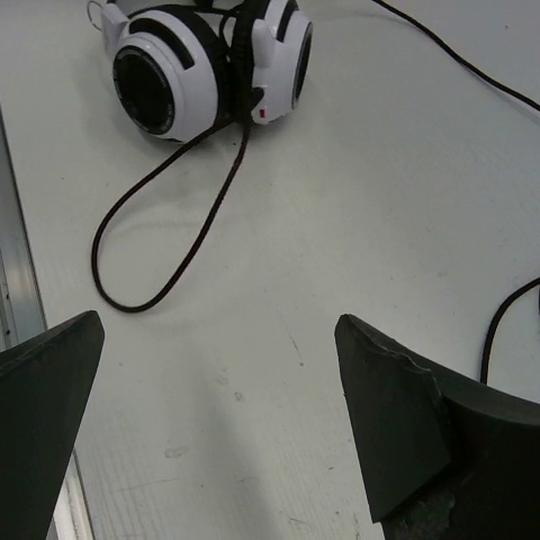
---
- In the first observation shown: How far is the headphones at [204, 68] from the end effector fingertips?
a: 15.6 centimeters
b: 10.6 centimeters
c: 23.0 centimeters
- c
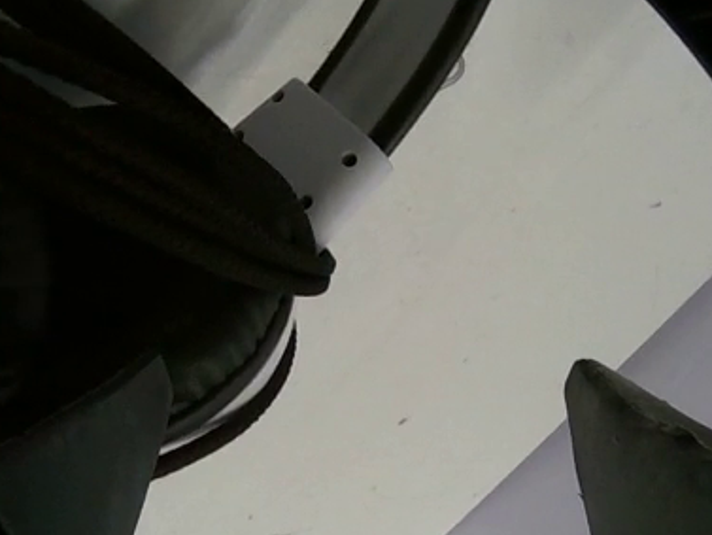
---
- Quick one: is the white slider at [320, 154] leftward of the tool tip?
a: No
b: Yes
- b
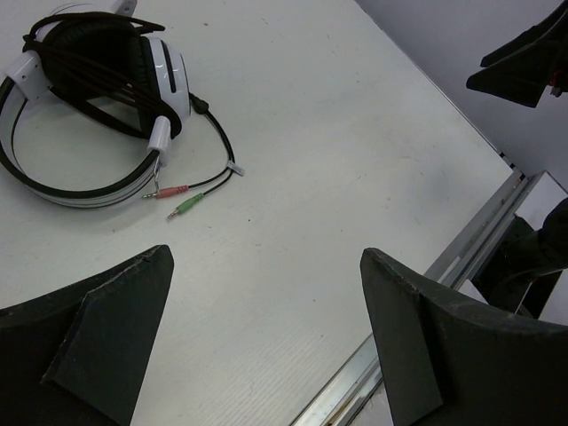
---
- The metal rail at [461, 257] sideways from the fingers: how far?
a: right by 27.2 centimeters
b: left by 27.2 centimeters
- a
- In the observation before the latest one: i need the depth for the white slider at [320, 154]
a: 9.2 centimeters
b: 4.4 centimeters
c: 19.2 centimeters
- c
